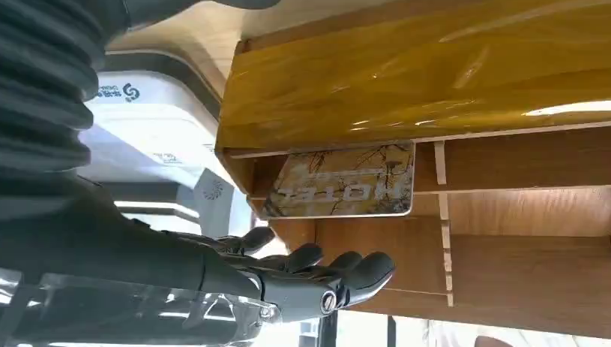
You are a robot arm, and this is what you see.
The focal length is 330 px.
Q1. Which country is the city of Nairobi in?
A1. Kenya

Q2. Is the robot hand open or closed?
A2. Open, fingers extended

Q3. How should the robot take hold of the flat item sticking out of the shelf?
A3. Pinch it gently by its edges

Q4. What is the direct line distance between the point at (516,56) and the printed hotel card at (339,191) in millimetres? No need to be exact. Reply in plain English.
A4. ~78 millimetres

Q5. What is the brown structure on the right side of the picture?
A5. A wooden shelf with compartments

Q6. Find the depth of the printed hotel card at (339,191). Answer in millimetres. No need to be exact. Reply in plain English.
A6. Roughly 119 millimetres.

